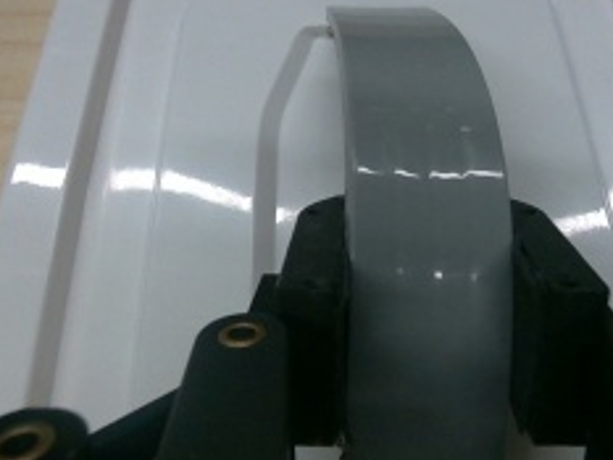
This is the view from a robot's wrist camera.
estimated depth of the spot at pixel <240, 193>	5.5 in
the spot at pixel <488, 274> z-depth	3.0 in
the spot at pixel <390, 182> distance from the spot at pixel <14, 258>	3.6 in
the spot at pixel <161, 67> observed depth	6.1 in
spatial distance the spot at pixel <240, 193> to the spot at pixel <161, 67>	1.7 in
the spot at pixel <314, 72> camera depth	6.0 in
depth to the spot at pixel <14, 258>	5.2 in
